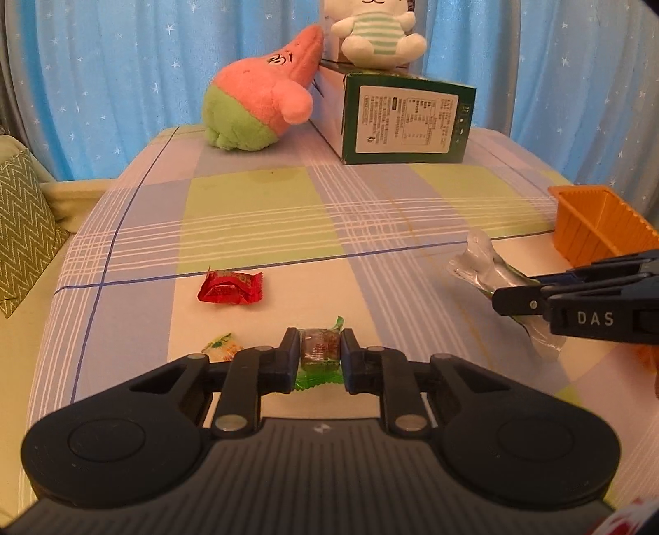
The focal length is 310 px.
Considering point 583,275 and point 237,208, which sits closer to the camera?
point 583,275

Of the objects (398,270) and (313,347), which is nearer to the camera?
(313,347)

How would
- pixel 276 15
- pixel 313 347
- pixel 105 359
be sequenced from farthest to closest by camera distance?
pixel 276 15 > pixel 105 359 > pixel 313 347

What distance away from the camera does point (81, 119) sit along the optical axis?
717mm

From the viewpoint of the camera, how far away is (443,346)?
0.665 ft

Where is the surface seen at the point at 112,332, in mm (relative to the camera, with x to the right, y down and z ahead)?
(-160, 55, 192)

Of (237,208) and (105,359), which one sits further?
(237,208)

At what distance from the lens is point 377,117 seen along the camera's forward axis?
0.364m

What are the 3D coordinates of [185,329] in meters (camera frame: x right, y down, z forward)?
(-0.097, 0.049, 0.202)

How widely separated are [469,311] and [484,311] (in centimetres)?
1.6

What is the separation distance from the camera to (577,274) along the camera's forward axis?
0.154 meters

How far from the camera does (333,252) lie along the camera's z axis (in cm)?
26.9

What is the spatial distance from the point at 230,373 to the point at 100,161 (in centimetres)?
113.1

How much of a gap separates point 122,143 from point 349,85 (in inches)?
33.56

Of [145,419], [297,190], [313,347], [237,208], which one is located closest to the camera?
[145,419]

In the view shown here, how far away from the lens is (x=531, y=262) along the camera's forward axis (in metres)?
0.273

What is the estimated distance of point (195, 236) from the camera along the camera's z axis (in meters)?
0.277

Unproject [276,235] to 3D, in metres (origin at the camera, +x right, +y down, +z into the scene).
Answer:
(-0.042, -0.023, 0.283)

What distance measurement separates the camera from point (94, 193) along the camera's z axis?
28.89 inches

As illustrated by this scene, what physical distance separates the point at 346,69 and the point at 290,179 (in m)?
0.169

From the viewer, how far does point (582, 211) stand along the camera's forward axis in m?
0.300

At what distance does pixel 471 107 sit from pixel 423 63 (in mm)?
356

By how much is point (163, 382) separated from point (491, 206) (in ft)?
1.287
